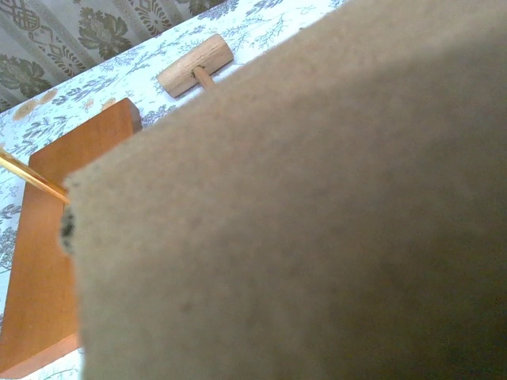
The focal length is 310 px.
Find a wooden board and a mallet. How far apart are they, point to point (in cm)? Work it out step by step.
Wooden board: pixel (40, 332), depth ≈ 19.2 cm
Mallet: pixel (194, 67), depth ≈ 28.4 cm
Offset across the image ≈ 21.7 cm
Depth offset = 28.4 - 19.2 = 9.2 cm
Straight-line distance = √(offset across the image² + depth offset²) = √(21.7² + 9.2²) = 23.6 cm
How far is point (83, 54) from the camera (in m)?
0.42
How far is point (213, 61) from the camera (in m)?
0.29
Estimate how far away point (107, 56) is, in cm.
43.1
